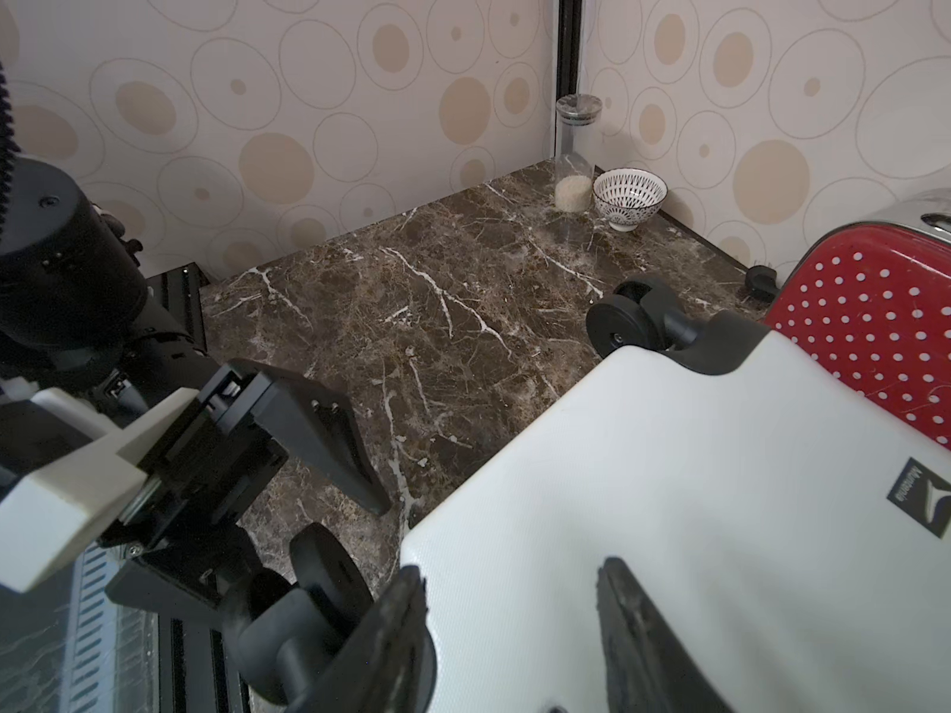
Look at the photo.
- the round black wheel seen at (617, 322) along-axis offset from the jaw tips (inches): 7.1
- sideways move to the round black wheel seen at (617, 322) (inches): right: 2.6
